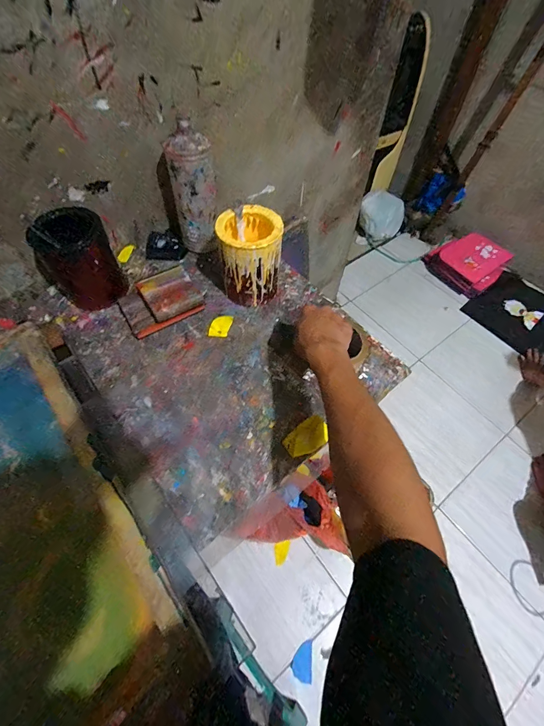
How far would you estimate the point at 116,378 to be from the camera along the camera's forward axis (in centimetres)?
52.4

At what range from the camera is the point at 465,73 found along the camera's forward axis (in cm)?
124.2

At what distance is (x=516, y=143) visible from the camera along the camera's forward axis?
121.7 centimetres

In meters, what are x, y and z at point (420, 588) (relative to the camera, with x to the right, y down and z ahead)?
(0.102, 0.156, 0.224)

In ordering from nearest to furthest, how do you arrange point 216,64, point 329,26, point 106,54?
point 106,54 < point 216,64 < point 329,26

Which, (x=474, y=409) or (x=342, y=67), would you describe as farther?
(x=474, y=409)

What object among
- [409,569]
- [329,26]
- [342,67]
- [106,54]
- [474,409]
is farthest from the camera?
[474,409]

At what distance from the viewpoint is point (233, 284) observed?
22.88 inches

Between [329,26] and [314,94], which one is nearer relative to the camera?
[329,26]

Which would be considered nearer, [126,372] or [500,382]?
[126,372]

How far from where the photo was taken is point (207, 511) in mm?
429

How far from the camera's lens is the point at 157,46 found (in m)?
0.48

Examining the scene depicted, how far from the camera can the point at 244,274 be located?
0.55m

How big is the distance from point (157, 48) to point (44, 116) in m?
0.20

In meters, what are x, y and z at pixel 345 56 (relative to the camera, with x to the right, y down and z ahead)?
(0.150, -0.629, 0.666)

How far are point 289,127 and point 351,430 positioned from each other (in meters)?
0.70

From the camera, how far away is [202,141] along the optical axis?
20.86 inches

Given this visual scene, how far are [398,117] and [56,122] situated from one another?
1.36 m

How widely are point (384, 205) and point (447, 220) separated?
0.29 meters

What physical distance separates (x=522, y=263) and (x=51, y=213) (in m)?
1.70

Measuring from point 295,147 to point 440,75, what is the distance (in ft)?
3.44

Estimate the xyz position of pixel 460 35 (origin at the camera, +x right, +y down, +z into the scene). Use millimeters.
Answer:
(694, -1201, 1192)

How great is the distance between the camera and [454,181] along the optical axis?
1.40 metres
